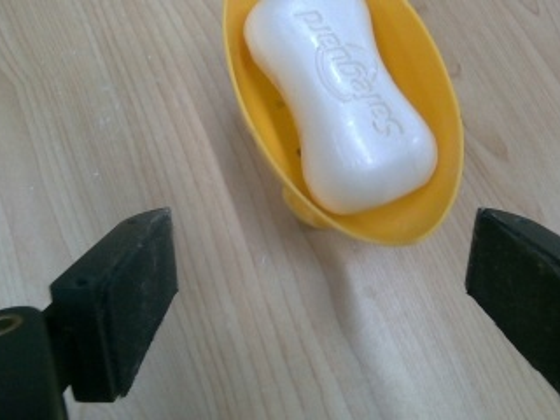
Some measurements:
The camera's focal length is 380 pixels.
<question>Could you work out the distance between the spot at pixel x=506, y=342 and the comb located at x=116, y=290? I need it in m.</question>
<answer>I can't find the comb in this picture.</answer>
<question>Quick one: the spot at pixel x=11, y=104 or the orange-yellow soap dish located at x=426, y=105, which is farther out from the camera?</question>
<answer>The spot at pixel x=11, y=104</answer>
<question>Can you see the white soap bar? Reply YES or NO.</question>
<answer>YES</answer>
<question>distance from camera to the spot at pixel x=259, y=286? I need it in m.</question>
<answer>Approximately 0.172 metres</answer>
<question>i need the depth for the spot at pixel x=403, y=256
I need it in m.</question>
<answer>Approximately 0.176 metres</answer>
